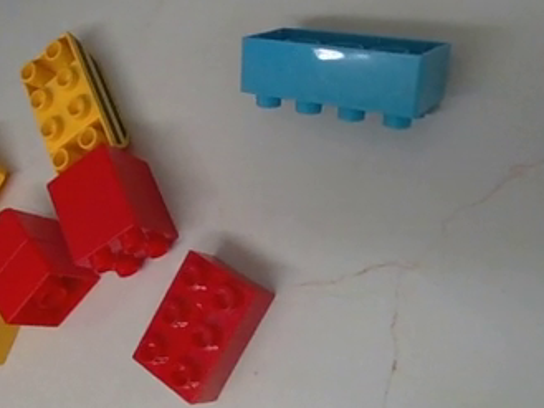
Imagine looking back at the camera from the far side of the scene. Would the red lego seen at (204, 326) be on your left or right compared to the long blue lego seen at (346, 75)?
Right
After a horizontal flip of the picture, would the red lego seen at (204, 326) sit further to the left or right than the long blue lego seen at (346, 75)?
Right
